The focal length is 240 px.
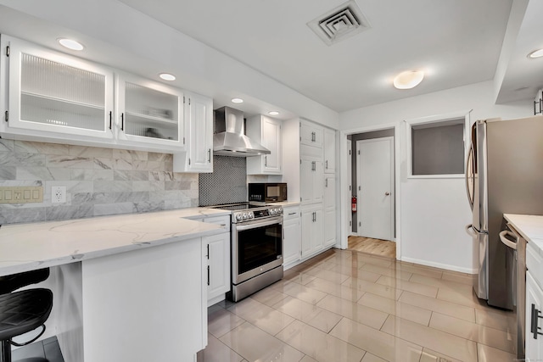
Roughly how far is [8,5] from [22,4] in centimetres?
7

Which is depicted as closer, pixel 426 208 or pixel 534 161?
pixel 534 161

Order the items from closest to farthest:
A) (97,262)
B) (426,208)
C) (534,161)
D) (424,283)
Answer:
(97,262) → (534,161) → (424,283) → (426,208)

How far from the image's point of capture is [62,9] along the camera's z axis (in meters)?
1.41

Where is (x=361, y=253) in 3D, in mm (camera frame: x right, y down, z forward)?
(1523, 1215, 3992)

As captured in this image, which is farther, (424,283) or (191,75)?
(424,283)

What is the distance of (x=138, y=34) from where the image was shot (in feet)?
5.69

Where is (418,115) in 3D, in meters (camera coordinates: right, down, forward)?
(2.14, -0.95, 3.44)

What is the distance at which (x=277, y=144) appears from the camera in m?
3.49

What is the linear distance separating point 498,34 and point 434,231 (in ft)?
7.77

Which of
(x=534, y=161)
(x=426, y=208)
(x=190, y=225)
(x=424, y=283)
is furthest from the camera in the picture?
(x=426, y=208)

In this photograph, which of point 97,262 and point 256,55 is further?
point 256,55

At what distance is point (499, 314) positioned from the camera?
6.97ft

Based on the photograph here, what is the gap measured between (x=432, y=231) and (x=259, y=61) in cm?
320

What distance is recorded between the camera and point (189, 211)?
241cm

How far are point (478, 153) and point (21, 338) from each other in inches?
161

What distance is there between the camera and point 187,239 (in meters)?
1.42

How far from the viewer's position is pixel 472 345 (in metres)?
1.73

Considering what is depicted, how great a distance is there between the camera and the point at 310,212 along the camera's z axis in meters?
3.63

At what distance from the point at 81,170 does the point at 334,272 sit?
2.99m

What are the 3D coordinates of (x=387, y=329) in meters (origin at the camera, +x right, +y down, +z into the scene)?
(0.94, 1.20, 1.92)

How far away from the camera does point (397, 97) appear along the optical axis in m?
3.54

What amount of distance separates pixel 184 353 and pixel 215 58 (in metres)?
2.34
